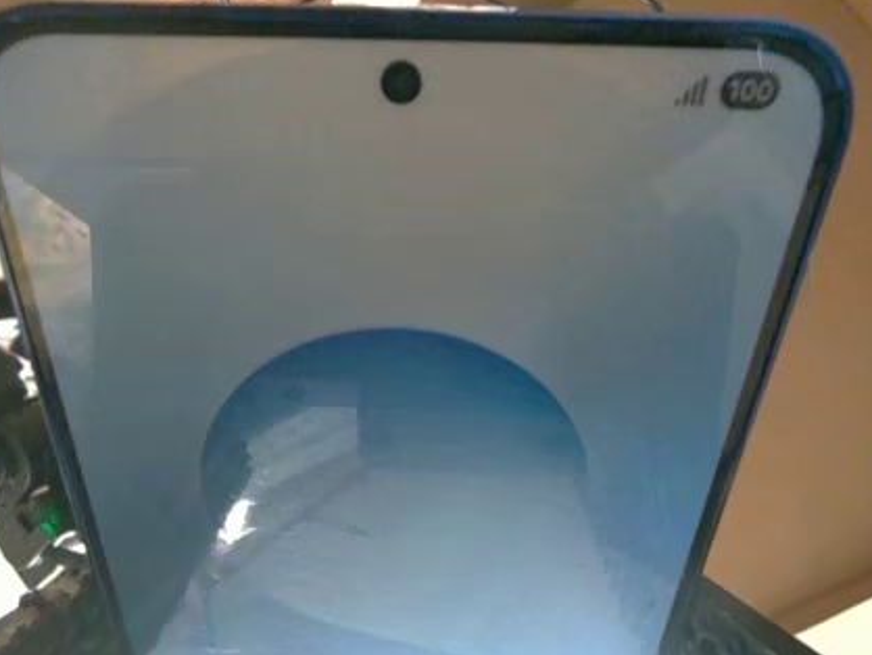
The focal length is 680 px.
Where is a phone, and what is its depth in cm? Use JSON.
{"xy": [403, 240], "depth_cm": 6.4}
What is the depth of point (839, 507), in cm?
83.4
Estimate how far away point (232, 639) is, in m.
0.088
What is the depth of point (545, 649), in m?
0.089
